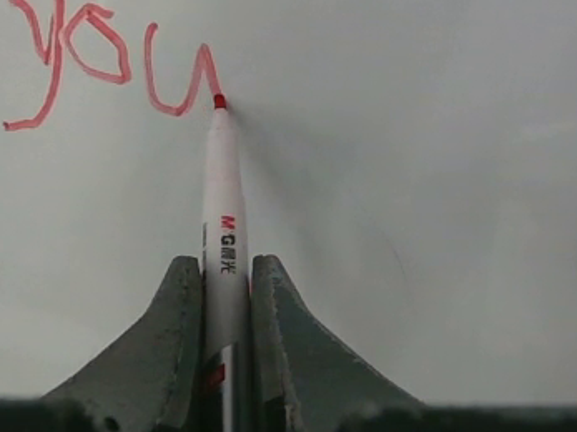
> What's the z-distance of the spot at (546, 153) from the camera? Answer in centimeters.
18.2 centimeters
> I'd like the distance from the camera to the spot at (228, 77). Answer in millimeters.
180 millimeters
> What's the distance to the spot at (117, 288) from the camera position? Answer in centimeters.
22.7 centimeters
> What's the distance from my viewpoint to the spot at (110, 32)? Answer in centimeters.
17.7 centimeters
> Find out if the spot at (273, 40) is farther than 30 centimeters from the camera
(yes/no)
no
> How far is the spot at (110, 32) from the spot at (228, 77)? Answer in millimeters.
32 millimeters
